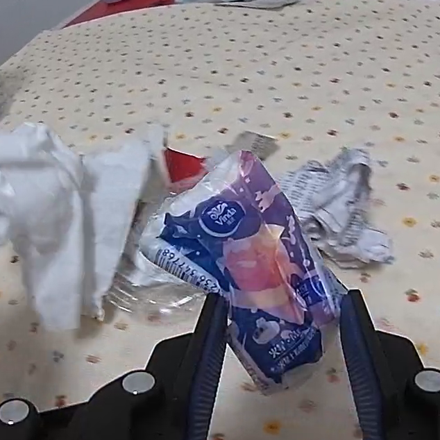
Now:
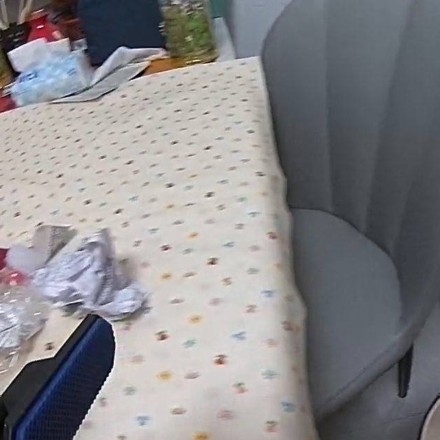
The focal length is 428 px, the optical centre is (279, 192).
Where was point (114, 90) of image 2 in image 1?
[295, 3]
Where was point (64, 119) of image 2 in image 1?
[237, 23]
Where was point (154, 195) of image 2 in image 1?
[375, 122]
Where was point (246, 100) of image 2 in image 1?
out of view
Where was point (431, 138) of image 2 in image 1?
out of view
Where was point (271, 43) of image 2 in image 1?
out of view
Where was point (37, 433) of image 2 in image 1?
on the gripper
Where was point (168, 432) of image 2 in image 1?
hidden
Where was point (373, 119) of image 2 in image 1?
out of view
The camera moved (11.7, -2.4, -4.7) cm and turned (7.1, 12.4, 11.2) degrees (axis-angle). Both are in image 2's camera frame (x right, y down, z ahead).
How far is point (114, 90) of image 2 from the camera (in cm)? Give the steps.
Match in image 1: (295, 3)
Lens distortion: too large to triangulate
Estimated depth ≈ 63.5 cm
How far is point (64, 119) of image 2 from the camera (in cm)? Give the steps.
Match in image 1: (237, 23)
Lens distortion: too large to triangulate
Estimated depth ≈ 58.4 cm
